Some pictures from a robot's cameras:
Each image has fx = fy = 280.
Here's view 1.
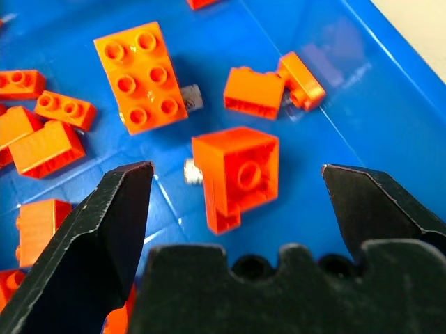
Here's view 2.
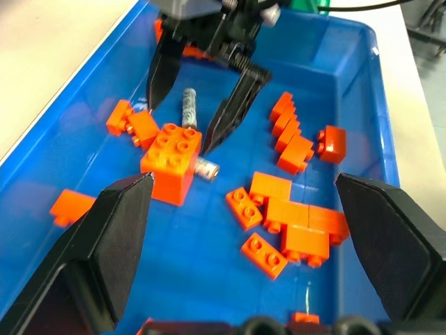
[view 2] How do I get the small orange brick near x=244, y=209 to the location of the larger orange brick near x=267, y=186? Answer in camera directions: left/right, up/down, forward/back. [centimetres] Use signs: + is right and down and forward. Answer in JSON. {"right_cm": 1.7, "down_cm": -1.5, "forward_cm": 0.6}
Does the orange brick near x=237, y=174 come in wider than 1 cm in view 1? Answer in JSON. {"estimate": true}
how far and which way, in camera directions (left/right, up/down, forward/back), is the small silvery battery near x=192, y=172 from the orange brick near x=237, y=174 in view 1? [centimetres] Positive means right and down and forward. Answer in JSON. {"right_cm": -2.1, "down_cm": -0.1, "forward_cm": 1.9}
